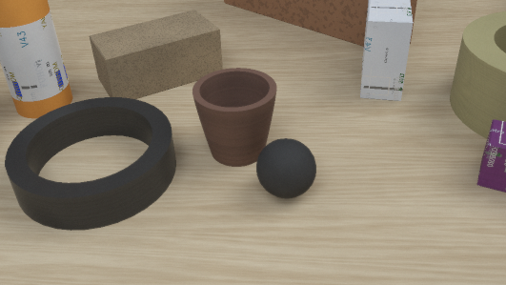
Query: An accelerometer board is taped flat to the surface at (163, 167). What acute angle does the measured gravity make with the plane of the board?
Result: Approx. 0 degrees.
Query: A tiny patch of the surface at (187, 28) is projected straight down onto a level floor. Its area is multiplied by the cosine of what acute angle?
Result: Approx. 0 degrees.
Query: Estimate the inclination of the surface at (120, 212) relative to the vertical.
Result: Approx. 0 degrees.
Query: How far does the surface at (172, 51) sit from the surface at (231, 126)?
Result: Approx. 0.115 m.
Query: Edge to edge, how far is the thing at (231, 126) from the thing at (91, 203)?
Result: Approx. 0.018 m.
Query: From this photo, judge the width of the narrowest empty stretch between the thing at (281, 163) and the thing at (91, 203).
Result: Approx. 0.052 m.
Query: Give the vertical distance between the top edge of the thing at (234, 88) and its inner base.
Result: Approx. 0.041 m.
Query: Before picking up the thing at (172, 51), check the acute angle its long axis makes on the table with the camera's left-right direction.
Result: Approx. 29 degrees.
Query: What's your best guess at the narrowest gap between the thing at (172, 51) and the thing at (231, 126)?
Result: Approx. 0.070 m.
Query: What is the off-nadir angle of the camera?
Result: Approx. 53 degrees.
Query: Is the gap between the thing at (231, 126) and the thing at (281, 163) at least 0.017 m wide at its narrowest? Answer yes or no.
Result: No.
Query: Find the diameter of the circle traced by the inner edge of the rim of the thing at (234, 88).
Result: Approx. 0.042 m.
